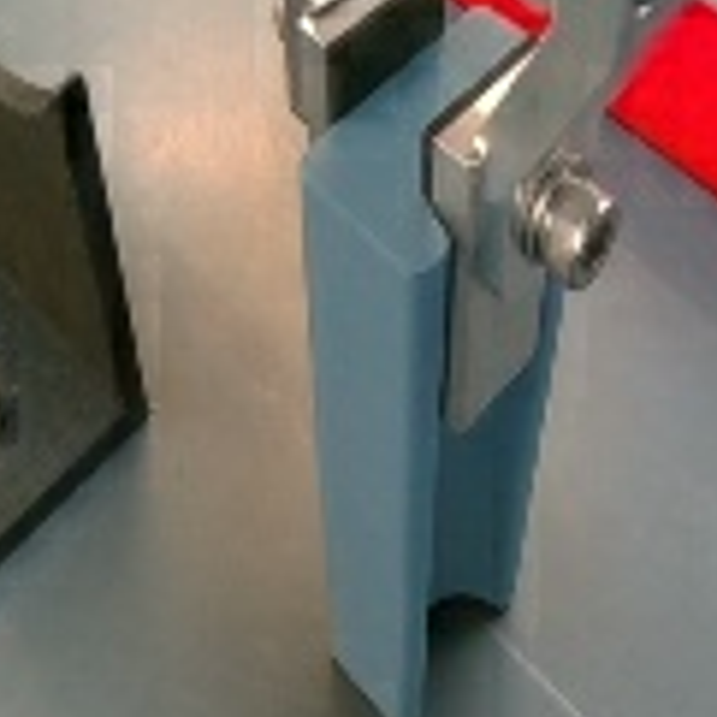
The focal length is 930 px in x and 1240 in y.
Report the point-to-point distance between the spot at (453, 216) and the spot at (121, 518).
1) 28 mm
2) 117 mm
3) 45 mm
4) 73 mm
=> 2
Find the depth of the spot at (121, 518).
1) 461 mm
2) 215 mm
=> 2
Which would the camera see as farther away: the spot at (654, 210) or the spot at (204, 696)?
1) the spot at (654, 210)
2) the spot at (204, 696)
=> 1
Please compare the spot at (678, 494) and the spot at (453, 216) and say which is nearer to the camera.
1) the spot at (453, 216)
2) the spot at (678, 494)
=> 1
So how far away from us is the spot at (411, 411) in this picture?
1) 942 mm
2) 504 mm
3) 269 mm
4) 144 mm
=> 4
Checking: how far is the spot at (577, 186) from my camera right now?
1) 118 mm
2) 196 mm
=> 1
How far is the spot at (654, 210) from the spot at (577, 186)?
1) 37 mm
2) 77 mm
3) 163 mm
=> 3
